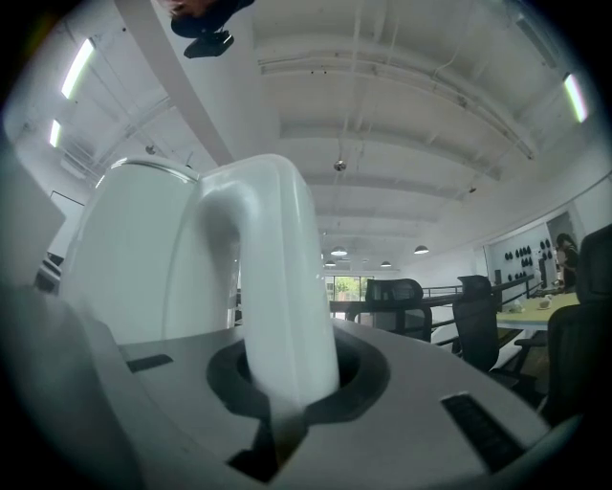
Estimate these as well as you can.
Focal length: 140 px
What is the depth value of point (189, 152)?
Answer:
234 centimeters.
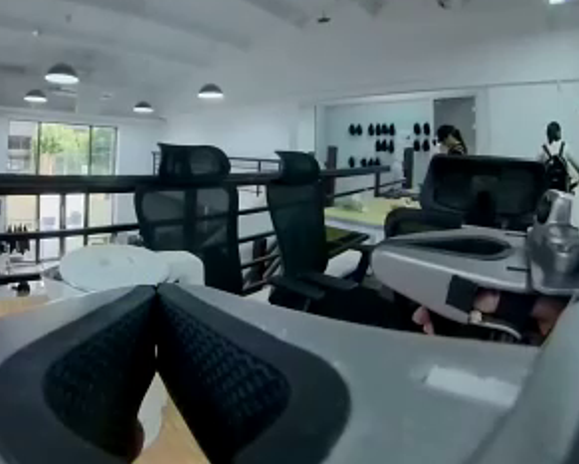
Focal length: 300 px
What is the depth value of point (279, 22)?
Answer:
484 centimeters.
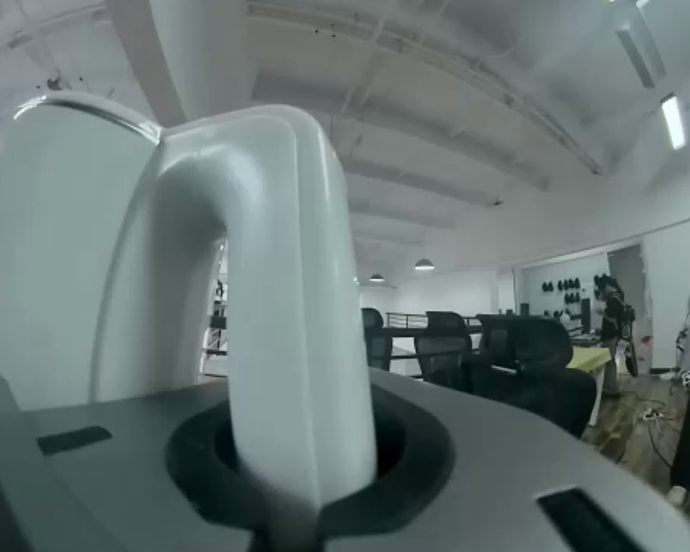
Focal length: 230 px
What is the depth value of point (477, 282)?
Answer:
528 centimeters.
